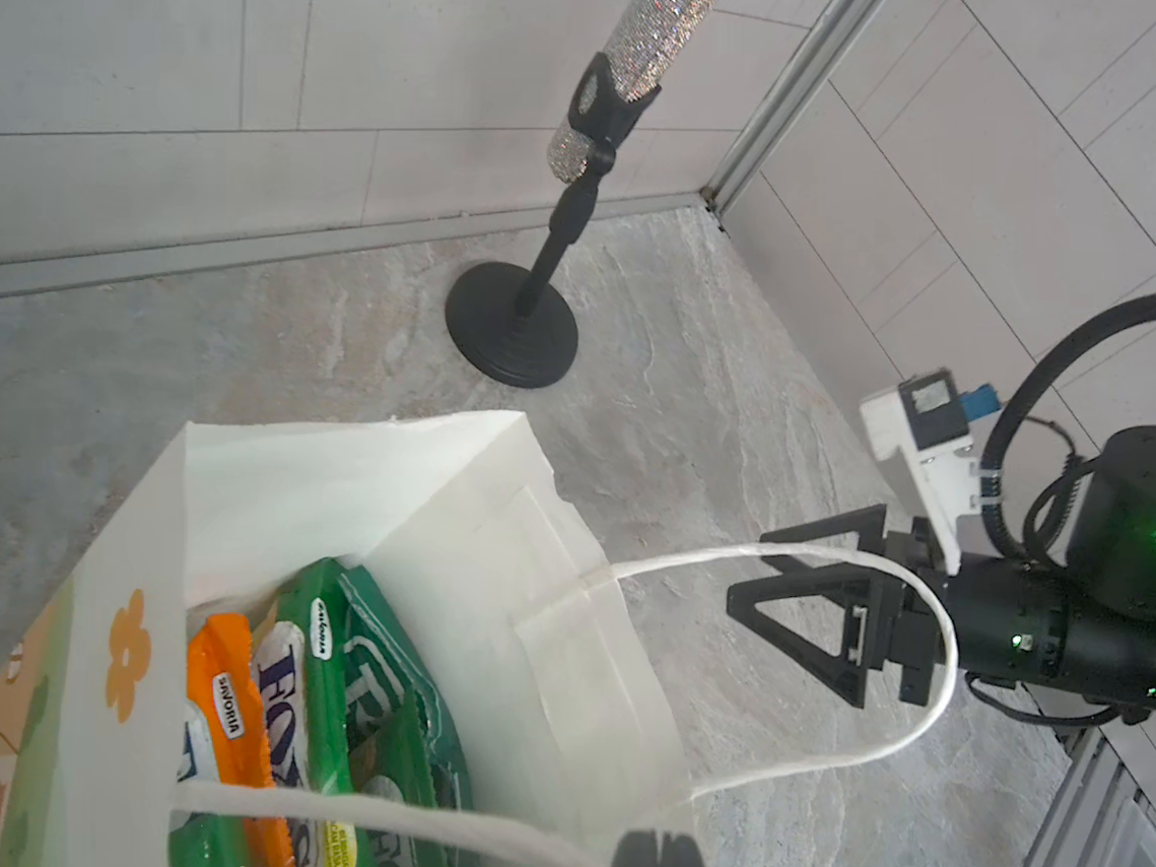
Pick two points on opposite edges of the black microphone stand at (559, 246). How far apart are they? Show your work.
Actual span ≈ 23.2 cm
Opposite edges: (483, 371), (658, 87)
Apparent span = √((658 − 483)² + (371 − 87)²) = 334 px
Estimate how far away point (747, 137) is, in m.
0.800
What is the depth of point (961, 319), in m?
0.720
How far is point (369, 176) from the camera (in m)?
0.524
